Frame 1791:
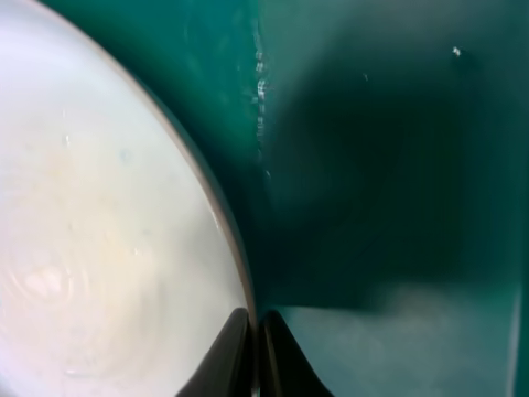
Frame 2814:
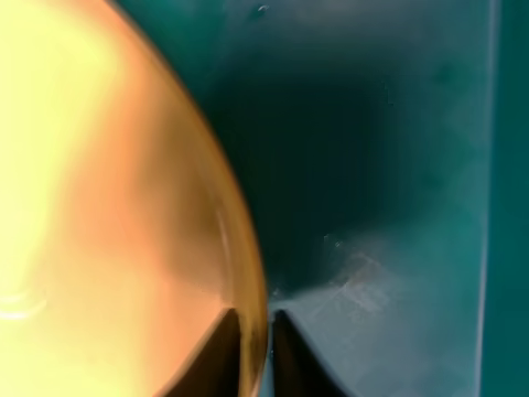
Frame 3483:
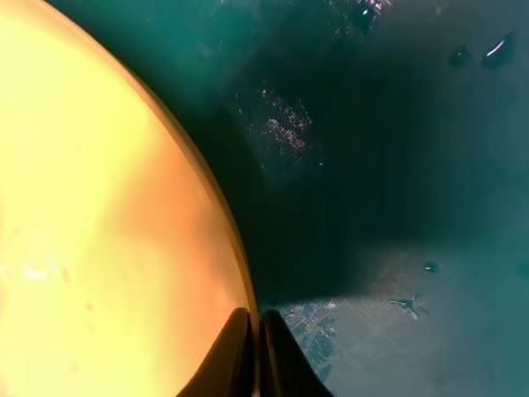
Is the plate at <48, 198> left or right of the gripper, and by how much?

Left 6.6 cm

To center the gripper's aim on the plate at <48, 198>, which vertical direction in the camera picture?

Up

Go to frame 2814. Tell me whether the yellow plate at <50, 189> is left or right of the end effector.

Left

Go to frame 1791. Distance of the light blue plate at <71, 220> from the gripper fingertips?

Roughly 6.7 cm

